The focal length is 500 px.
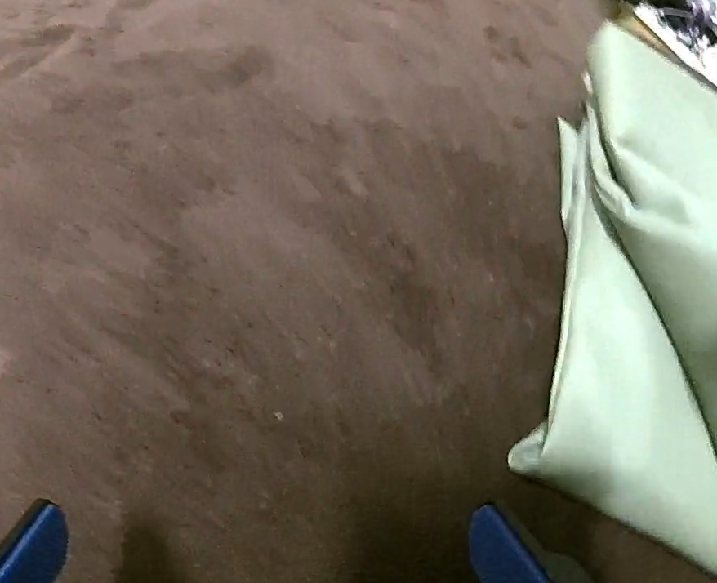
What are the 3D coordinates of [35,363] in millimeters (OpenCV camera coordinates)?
(-105, 21, 138)

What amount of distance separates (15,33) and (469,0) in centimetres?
36.1

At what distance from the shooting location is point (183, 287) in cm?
16.9

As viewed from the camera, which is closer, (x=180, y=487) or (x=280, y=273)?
(x=180, y=487)

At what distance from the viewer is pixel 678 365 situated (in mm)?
203

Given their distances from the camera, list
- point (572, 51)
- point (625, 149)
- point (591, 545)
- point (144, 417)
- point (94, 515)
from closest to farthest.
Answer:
1. point (94, 515)
2. point (144, 417)
3. point (591, 545)
4. point (625, 149)
5. point (572, 51)

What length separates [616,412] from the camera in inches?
6.99

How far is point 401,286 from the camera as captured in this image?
7.77 inches

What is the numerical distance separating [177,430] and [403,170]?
0.16 meters

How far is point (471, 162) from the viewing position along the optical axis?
254 mm

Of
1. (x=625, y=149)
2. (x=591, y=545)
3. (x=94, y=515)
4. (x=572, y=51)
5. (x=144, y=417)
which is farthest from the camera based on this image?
(x=572, y=51)

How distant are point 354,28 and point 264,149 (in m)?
0.14

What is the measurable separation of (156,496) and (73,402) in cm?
4.1

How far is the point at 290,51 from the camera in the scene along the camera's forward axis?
10.47 inches

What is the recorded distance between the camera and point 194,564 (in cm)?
12.2

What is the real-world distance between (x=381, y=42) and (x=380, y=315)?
0.673 feet

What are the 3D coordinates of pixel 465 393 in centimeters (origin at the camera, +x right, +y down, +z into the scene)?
(4.0, 3.6, 18.0)

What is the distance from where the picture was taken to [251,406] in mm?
154

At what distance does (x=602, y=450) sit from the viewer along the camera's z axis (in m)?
0.17

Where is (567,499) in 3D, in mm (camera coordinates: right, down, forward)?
(85, 76, 171)

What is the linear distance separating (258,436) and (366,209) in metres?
0.11

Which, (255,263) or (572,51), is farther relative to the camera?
(572,51)

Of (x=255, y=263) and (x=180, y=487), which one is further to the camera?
(x=255, y=263)
